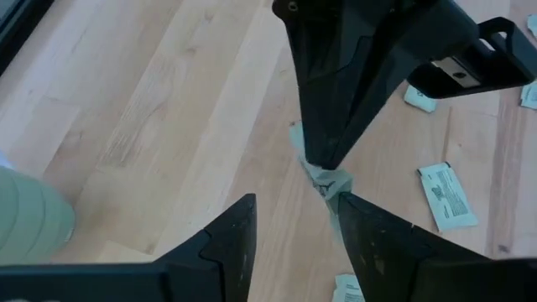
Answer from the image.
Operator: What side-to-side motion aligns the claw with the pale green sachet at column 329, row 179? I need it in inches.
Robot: Right: 0.6 in
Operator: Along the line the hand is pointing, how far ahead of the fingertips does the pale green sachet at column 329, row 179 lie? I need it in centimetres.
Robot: 0.6 cm
